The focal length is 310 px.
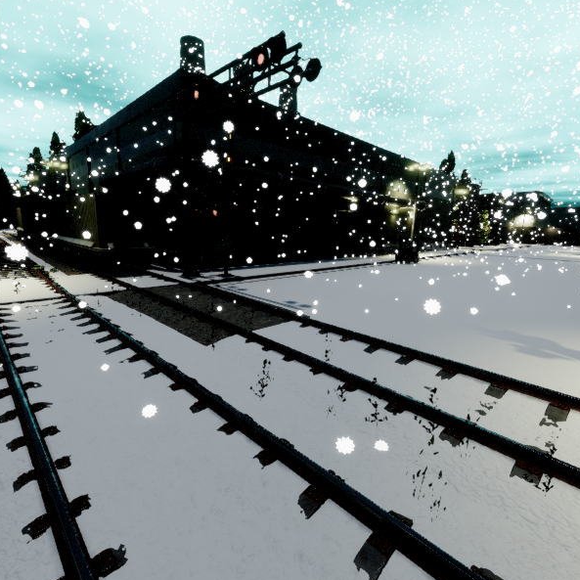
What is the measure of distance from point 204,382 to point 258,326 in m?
3.74

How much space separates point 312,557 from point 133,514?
1.76 meters

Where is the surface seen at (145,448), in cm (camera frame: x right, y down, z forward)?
(-185, 203, 403)

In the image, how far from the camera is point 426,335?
30.1ft

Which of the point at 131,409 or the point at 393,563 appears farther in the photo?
the point at 131,409

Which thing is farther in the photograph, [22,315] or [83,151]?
[83,151]

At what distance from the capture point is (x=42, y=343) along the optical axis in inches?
289

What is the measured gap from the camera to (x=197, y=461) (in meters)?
3.84

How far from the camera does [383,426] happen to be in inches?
182

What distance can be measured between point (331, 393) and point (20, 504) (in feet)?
13.8

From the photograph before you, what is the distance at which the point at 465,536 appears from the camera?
2936mm

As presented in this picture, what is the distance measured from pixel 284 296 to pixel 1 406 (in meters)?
9.98

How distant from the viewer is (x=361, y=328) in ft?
31.9

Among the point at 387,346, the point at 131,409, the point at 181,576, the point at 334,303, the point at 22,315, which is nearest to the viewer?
the point at 181,576

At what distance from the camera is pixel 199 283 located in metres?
15.4

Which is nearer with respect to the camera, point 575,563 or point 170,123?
point 575,563

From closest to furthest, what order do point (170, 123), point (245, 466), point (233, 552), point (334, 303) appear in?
point (233, 552)
point (245, 466)
point (334, 303)
point (170, 123)

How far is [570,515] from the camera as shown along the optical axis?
3.18 m

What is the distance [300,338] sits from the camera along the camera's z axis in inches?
327

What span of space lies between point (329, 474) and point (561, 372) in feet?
22.1

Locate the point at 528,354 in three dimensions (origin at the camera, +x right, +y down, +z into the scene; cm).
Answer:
(611, 166, 797)

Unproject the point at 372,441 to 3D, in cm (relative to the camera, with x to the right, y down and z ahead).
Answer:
(116, 213, 439)

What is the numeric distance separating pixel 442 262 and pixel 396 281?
15482 mm
